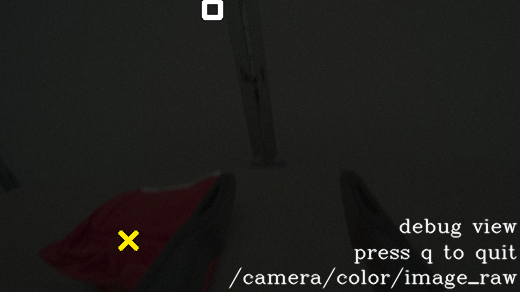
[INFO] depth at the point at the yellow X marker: 27 centimetres
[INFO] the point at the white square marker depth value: 65 centimetres
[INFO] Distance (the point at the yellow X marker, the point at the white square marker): 56 centimetres
